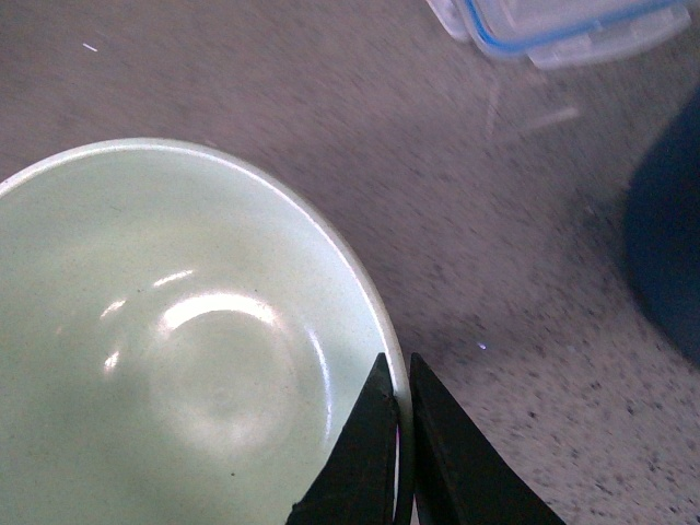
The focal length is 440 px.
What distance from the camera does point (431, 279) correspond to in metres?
0.227

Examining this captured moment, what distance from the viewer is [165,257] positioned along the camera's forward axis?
0.471 feet

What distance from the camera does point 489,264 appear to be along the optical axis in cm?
22.2

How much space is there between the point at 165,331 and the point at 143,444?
3.8cm

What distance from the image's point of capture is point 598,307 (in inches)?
8.02

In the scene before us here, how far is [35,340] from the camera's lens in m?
0.136

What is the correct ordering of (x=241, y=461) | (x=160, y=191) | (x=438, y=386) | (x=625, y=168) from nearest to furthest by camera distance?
(x=438, y=386)
(x=160, y=191)
(x=241, y=461)
(x=625, y=168)

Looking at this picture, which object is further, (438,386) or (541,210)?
(541,210)

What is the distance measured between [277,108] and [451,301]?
0.174m

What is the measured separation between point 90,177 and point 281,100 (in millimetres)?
208

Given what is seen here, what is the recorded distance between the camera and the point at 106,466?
14.0 cm

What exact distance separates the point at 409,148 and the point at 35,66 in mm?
340

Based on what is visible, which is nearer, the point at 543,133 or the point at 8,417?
the point at 8,417

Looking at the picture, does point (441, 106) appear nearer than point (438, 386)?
No

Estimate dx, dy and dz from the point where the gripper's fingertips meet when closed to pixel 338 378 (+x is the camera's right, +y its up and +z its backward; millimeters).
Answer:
(-12, -12, -35)

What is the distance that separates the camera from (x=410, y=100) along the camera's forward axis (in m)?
0.269

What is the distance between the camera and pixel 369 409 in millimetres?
79

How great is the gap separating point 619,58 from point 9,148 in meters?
0.433

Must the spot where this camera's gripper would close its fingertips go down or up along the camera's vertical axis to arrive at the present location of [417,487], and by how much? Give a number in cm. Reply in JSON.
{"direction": "down", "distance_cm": 1.9}

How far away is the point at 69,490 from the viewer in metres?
0.134

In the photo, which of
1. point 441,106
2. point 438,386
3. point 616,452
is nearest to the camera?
point 438,386

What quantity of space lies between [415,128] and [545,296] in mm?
123

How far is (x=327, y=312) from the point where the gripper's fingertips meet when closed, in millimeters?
37

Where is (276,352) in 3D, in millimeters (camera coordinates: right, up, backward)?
(-25, -28, -144)

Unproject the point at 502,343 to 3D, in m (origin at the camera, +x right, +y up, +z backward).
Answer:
(0.073, -0.036, -0.208)

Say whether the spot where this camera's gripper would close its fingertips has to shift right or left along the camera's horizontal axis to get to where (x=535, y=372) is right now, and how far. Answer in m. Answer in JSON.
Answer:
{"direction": "right", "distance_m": 0.078}

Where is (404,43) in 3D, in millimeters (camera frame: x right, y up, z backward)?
(35, 148, -285)
